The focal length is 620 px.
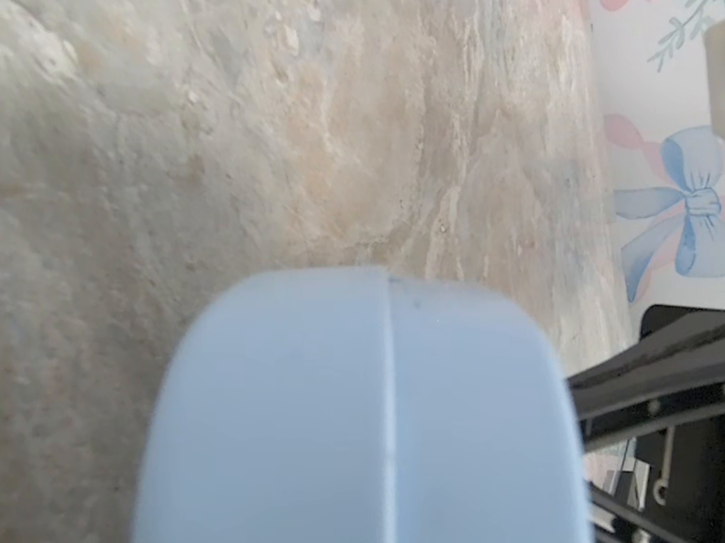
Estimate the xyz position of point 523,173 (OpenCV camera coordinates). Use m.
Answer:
(0.088, -0.049, 0.345)

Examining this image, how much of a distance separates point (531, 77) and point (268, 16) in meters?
0.261

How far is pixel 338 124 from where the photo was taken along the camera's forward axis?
0.591 feet

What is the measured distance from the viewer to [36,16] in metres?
0.102

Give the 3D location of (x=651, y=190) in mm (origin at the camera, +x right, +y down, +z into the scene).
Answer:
(299, -77, 653)

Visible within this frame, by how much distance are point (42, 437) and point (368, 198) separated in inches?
4.70

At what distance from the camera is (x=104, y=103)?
4.39 inches

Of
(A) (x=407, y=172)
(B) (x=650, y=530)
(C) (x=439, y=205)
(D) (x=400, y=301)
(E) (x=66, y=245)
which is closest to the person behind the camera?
(D) (x=400, y=301)

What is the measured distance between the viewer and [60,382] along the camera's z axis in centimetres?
9.7

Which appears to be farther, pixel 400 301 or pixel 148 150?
pixel 148 150

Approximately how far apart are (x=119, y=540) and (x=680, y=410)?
0.112 meters

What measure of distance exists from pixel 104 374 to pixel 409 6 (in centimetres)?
17.9

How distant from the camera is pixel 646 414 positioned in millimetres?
129

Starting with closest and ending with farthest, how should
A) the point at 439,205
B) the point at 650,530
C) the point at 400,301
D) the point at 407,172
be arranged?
the point at 400,301, the point at 650,530, the point at 407,172, the point at 439,205

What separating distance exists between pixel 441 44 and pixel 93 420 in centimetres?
20.4

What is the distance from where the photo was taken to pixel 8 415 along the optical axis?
89 millimetres

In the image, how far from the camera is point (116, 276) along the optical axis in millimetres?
109

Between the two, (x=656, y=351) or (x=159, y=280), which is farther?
(x=656, y=351)

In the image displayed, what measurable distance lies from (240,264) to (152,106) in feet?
0.118

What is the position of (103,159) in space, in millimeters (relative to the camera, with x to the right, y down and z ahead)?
(-46, -18, 109)

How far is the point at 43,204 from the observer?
3.88 inches

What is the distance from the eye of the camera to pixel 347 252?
176 mm
